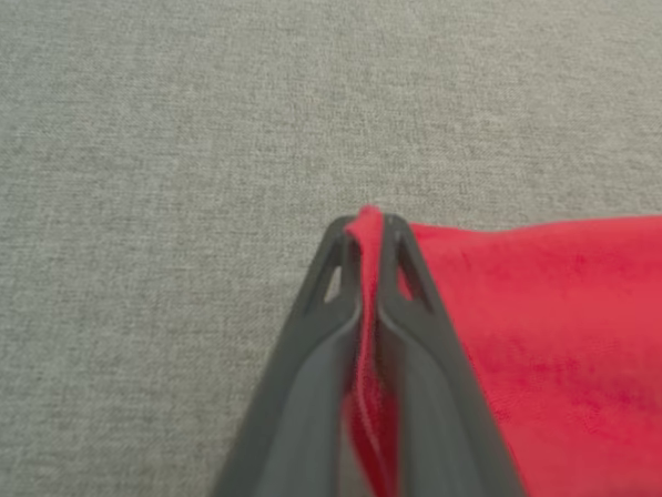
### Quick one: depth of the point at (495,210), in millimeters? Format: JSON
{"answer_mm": 155}

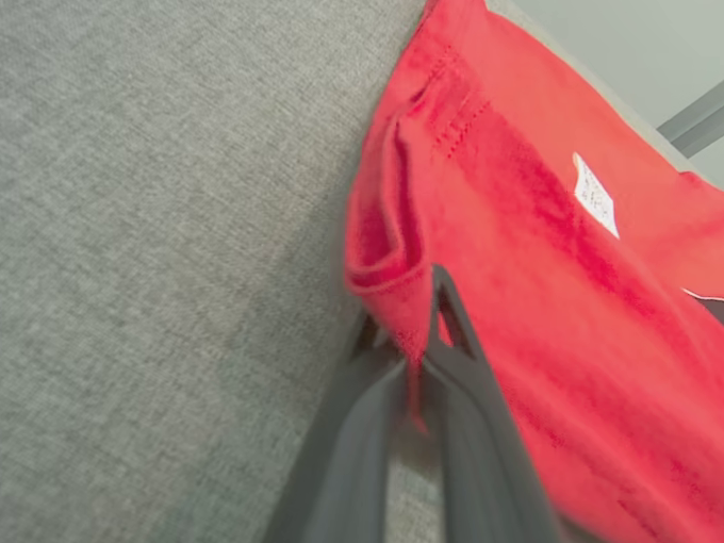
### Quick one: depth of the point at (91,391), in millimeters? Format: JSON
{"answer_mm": 95}

